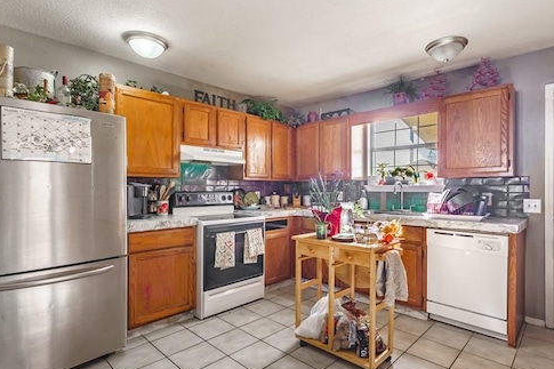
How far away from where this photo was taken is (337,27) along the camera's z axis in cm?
243

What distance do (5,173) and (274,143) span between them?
9.37ft

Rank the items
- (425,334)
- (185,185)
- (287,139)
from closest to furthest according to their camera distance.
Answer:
(425,334), (185,185), (287,139)

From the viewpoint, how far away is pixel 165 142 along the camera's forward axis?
3.16 meters

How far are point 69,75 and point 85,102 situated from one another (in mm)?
395

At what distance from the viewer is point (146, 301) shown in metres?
2.68

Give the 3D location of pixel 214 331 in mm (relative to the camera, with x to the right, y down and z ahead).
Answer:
(-538, 1295, 2653)

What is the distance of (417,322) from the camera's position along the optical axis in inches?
107

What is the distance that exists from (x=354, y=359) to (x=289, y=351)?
1.69 ft

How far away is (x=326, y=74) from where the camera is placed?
3.47 m

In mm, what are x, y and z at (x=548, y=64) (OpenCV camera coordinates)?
(2502, -1101, 2579)

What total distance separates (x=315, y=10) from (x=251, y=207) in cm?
249

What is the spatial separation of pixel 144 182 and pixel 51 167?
1222 millimetres

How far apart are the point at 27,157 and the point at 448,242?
10.5 feet

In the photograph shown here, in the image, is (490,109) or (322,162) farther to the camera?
(322,162)

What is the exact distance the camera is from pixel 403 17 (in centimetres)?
223

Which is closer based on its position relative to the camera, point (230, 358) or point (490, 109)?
point (230, 358)

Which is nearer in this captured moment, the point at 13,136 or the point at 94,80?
the point at 13,136

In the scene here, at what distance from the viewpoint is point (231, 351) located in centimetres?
232

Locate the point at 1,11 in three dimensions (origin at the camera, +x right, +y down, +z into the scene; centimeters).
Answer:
(-202, -127, 240)

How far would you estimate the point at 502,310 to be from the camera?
89.6 inches

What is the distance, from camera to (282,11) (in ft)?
7.35

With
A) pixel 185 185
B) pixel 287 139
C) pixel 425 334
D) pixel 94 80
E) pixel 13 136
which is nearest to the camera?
pixel 13 136
